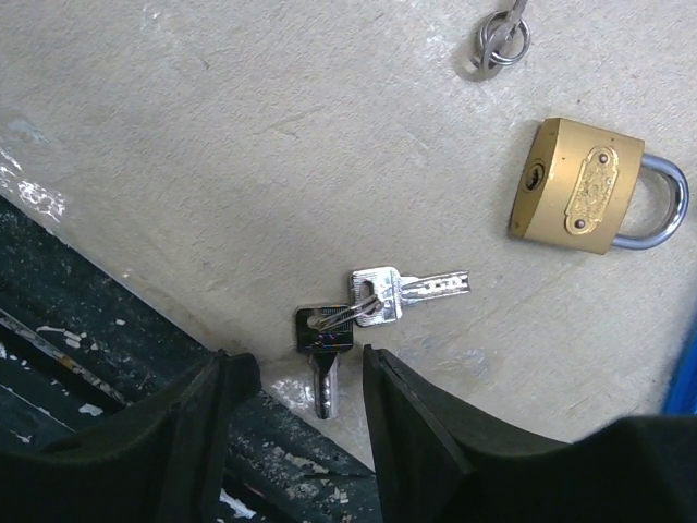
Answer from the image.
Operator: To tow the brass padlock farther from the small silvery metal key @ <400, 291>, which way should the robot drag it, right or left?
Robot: Right
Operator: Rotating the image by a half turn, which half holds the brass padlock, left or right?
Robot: Left
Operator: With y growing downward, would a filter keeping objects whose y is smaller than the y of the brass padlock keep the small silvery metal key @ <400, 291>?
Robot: No
